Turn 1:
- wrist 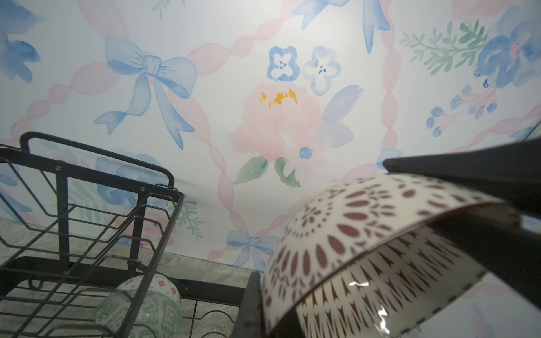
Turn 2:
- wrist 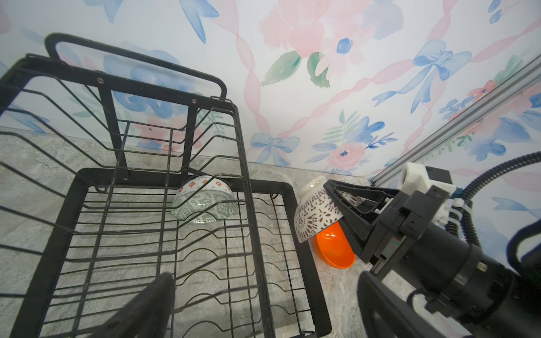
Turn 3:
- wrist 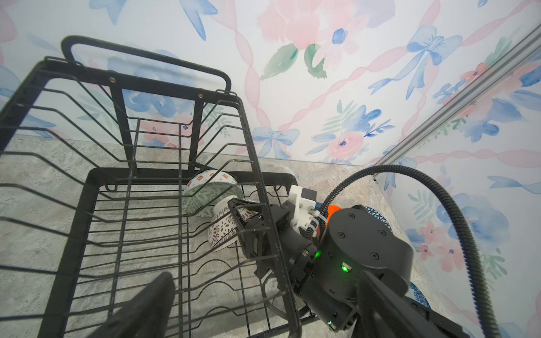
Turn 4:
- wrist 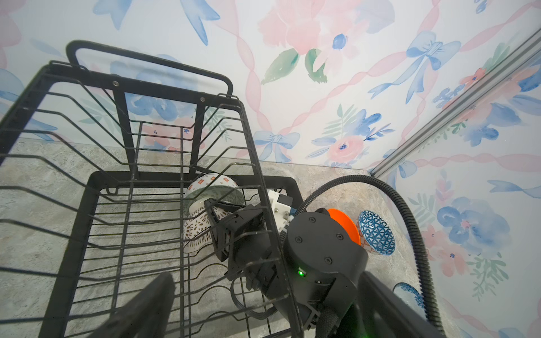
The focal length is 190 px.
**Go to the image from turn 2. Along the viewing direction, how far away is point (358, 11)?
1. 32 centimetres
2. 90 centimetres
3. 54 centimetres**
1

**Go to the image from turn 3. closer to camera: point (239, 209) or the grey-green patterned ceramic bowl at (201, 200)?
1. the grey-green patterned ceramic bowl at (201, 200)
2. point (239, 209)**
2

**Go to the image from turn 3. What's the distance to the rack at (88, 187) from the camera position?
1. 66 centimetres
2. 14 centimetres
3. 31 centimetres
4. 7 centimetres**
3

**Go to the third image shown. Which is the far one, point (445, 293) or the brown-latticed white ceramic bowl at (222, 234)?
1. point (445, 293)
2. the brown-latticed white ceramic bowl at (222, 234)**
1

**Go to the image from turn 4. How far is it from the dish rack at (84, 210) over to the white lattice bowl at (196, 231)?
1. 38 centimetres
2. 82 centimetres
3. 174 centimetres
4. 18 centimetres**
4

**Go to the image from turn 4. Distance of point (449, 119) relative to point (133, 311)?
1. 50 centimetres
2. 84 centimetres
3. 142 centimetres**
2

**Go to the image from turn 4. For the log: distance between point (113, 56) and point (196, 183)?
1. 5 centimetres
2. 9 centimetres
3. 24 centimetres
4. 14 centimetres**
3

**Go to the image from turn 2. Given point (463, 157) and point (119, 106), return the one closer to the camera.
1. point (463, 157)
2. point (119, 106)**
2

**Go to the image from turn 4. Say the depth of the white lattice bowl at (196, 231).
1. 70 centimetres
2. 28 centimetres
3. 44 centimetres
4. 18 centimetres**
2

